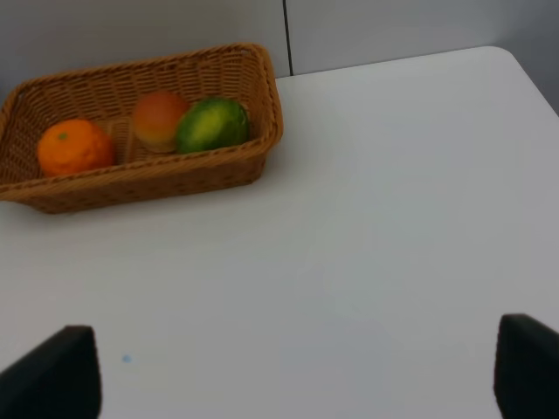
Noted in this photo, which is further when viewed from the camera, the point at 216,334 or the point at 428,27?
the point at 428,27

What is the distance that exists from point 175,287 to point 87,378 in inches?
14.09

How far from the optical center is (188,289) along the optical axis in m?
0.46

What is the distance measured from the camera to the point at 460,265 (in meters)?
0.44

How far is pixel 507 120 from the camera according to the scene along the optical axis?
0.56 meters

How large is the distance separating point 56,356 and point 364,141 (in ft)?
1.64

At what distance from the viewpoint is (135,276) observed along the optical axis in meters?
0.48

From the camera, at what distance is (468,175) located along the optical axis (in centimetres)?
51.4

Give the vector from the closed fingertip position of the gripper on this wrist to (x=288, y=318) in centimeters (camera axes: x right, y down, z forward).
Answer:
(0.4, 5.5, 31.0)

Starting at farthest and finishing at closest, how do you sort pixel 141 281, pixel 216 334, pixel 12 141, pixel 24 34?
pixel 24 34, pixel 12 141, pixel 141 281, pixel 216 334

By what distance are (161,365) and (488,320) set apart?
0.26 m

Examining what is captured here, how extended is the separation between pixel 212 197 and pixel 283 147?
3.98 inches

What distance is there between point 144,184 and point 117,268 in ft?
0.27

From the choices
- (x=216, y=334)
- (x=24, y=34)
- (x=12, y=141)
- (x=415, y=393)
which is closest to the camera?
(x=415, y=393)

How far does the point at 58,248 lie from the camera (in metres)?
0.52

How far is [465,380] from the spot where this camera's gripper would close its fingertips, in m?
0.30

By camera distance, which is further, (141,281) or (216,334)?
(141,281)

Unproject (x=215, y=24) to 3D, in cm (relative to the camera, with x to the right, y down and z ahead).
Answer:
(-7.2, -21.6, 60.7)

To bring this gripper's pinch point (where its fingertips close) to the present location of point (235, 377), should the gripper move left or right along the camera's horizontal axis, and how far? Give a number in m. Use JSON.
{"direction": "left", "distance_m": 0.037}

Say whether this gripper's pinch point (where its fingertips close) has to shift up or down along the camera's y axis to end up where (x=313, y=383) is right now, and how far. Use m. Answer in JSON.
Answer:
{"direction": "down", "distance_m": 0.095}

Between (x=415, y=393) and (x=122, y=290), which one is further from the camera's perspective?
(x=122, y=290)

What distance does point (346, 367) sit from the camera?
395mm

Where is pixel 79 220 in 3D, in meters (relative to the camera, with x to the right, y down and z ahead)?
(-0.203, 0.007, 0.539)

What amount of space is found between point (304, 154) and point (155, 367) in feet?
0.89

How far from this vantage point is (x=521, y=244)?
451 millimetres

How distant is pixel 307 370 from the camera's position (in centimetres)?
39.7

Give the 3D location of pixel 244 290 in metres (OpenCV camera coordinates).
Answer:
(-0.029, 0.066, 0.454)
